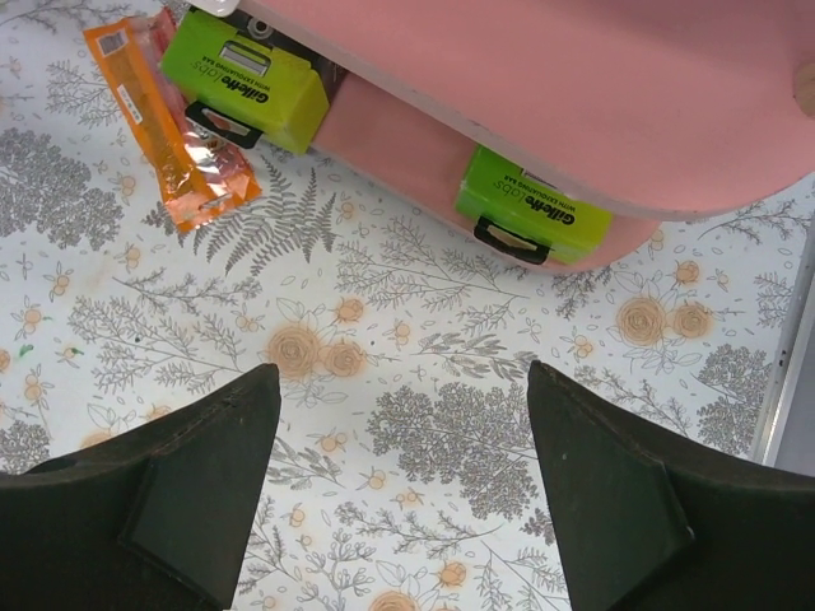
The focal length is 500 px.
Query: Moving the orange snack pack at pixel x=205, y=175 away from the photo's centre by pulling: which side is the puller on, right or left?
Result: left
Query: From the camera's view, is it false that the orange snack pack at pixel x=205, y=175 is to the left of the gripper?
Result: no
